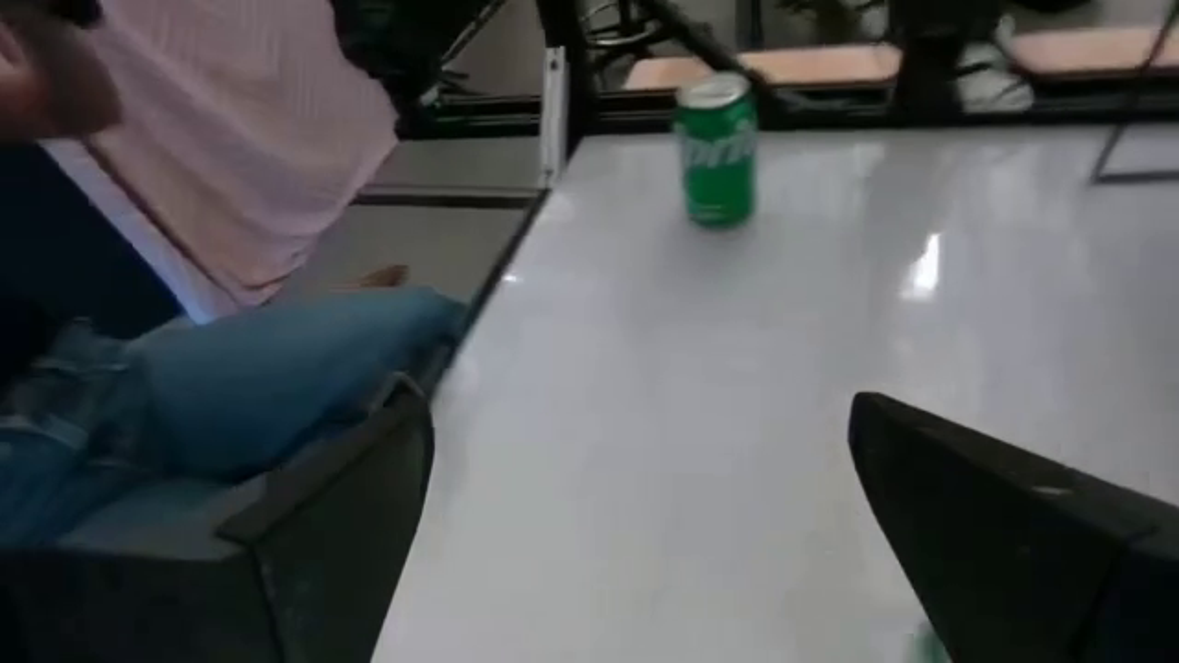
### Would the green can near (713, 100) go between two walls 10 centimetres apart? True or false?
true

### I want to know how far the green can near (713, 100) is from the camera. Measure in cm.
47.8 centimetres or so.

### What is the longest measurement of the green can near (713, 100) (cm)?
13.0 centimetres.

